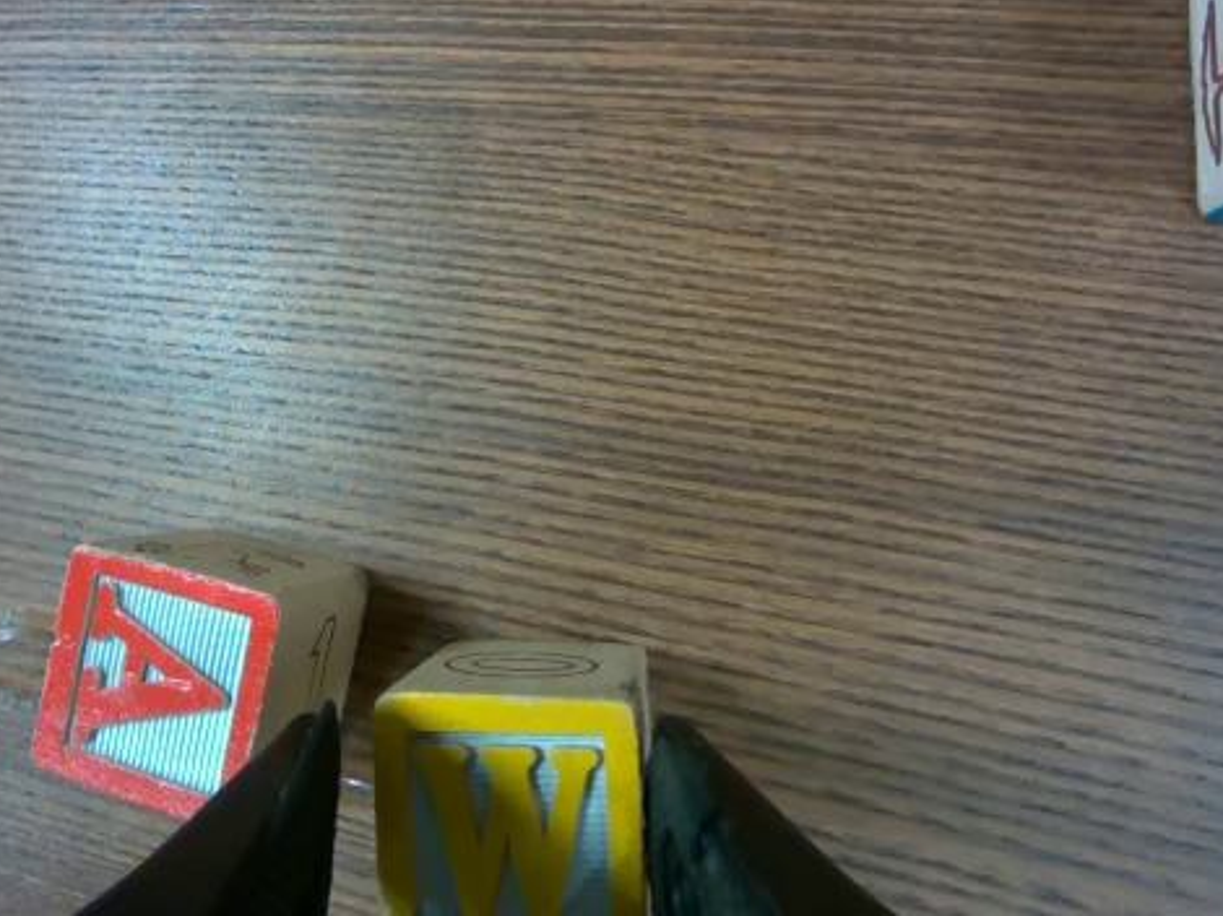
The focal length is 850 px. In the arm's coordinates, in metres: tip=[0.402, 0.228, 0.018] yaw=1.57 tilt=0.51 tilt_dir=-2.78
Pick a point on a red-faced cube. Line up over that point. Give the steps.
Red-faced cube: pixel (206, 625)
Where the gripper would land: (490, 755)
Offset right in the image ≈ -0.034 m
Offset up in the image ≈ 0.013 m
Image right, in the arm's axes = (cos(yaw), sin(yaw)) = (cos(1.57), sin(1.57)) = (0.001, 1.000)
Image up, in the arm's axes = (-sin(yaw), cos(yaw)) = (-1.000, 0.001)
Move = offset right · image right + offset up · image up = -0.034 · (0.001, 1.000) + 0.013 · (-1.000, 0.001) = (-0.013, -0.034) m
New position = tip + move = (0.402, 0.228) + (-0.013, -0.034) = (0.389, 0.194) m
Length of the move = √((-0.013)² + (-0.034)²) = 0.036 m
Lined up before moving (within 0.02 m)? 0.036 ≥ 0.02, so no
